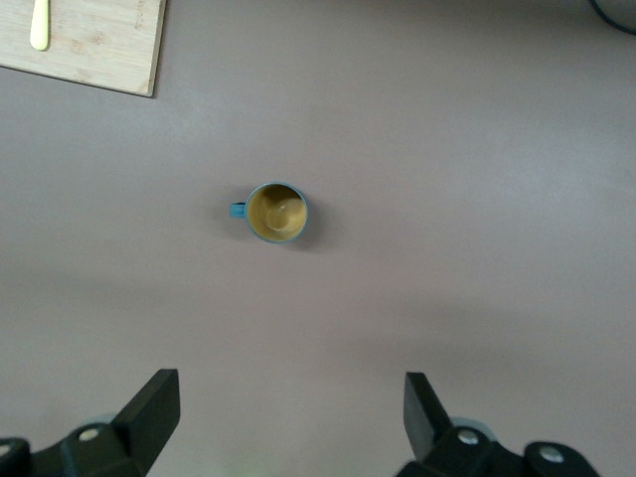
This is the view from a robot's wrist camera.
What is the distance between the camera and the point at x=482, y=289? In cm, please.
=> Around 62.2 cm.
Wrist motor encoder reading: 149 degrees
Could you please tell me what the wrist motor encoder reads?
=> 149 degrees
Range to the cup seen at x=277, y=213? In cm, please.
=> Around 60.2 cm.
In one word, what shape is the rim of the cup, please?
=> Round
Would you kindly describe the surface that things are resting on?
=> A plain, greyish flat surface.
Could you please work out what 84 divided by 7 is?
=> 84 divided by 7 is 12.
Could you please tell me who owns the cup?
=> I'm afraid I can't tell who owns it from the photo.
